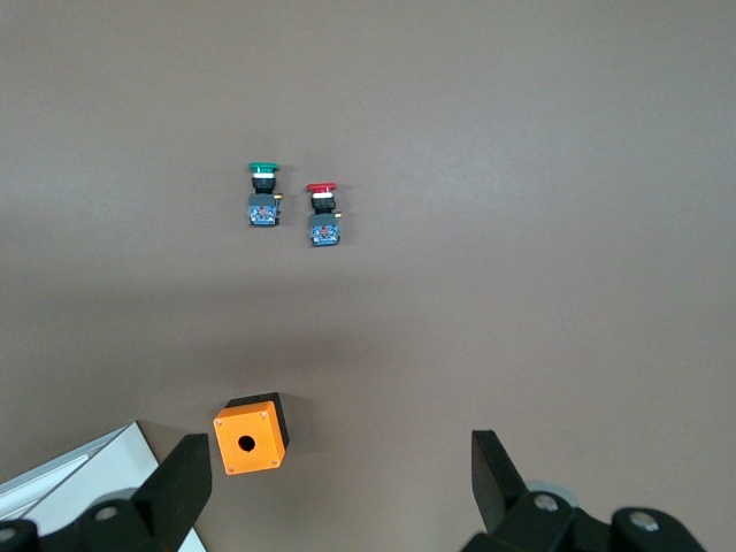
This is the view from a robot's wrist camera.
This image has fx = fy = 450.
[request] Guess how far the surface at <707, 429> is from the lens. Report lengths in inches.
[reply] I'd estimate 24.1 inches.
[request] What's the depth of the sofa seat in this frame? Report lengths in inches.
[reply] The camera can't see the sofa seat from here.
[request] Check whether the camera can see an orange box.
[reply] Yes.
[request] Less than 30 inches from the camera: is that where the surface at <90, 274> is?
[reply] Yes.
